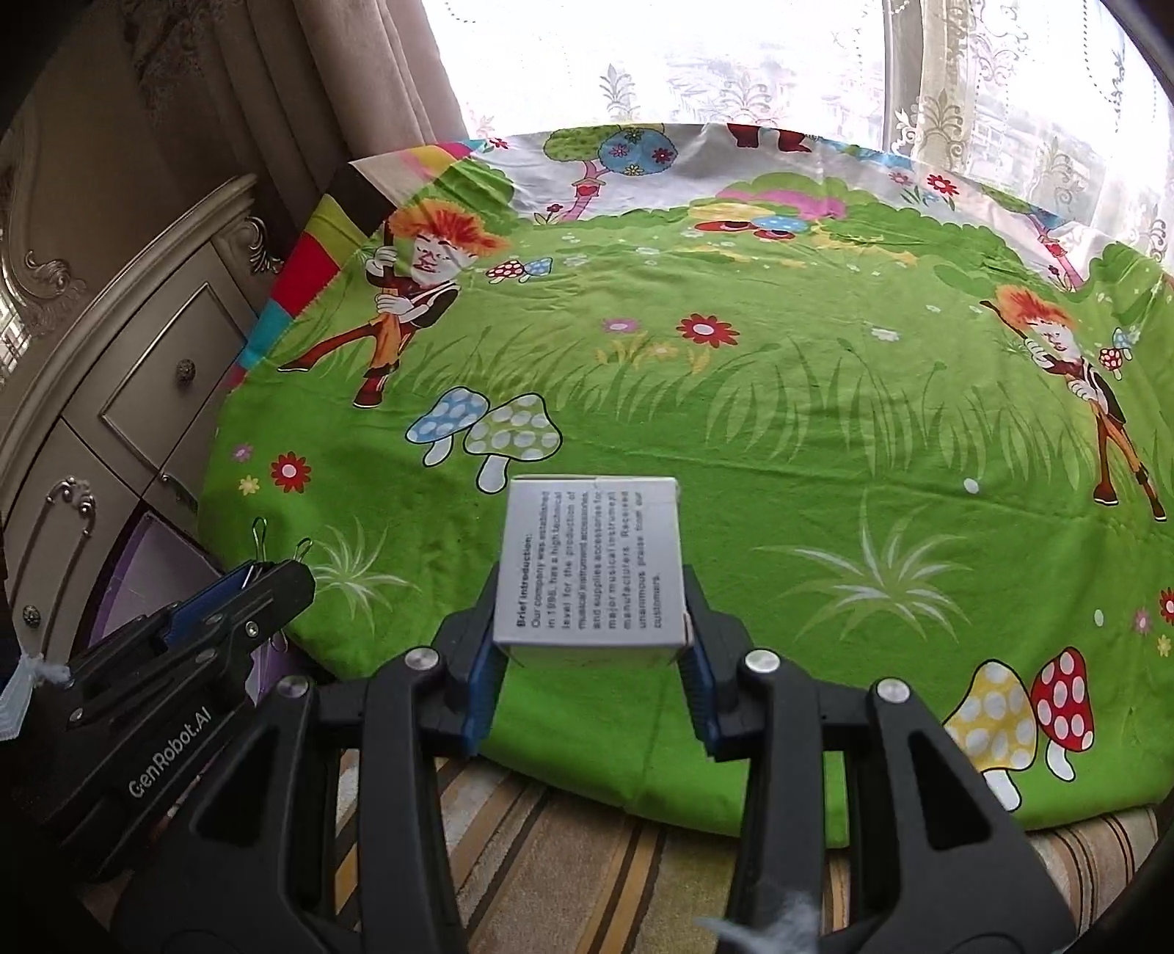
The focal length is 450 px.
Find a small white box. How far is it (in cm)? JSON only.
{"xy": [595, 562], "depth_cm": 9.3}
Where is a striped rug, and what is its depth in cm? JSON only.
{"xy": [558, 823], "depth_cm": 12.1}
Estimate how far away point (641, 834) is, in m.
0.119
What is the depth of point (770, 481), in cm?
20.4
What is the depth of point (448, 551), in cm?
20.9
